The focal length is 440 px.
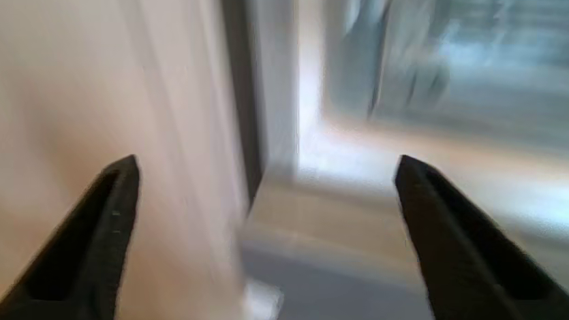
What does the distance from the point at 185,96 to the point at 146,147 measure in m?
0.096

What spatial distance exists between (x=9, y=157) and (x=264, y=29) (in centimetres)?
43.7

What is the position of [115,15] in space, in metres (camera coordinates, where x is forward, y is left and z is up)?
(0.333, 0.129, 0.111)

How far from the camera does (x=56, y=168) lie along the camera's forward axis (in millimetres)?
529

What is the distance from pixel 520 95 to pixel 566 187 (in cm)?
6.9

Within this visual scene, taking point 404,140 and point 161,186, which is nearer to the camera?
point 404,140

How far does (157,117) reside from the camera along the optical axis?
1.326 ft

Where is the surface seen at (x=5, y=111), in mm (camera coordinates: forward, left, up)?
(473, 314, 56)

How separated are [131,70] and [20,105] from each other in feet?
0.586

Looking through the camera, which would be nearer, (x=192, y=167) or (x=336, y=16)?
(x=336, y=16)

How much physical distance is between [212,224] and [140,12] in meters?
0.263

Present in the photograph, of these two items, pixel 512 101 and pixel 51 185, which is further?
pixel 51 185

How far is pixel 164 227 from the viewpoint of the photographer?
1.813ft

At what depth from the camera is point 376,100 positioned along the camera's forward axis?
353 millimetres

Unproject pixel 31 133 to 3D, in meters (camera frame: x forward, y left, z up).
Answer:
(0.492, 0.295, 0.032)

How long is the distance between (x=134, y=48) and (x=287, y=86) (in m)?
0.131

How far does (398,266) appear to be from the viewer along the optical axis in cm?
33.1

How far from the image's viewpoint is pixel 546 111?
0.325 meters

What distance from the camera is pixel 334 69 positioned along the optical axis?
0.324 meters

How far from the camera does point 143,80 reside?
0.375 metres

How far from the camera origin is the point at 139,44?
34.7cm
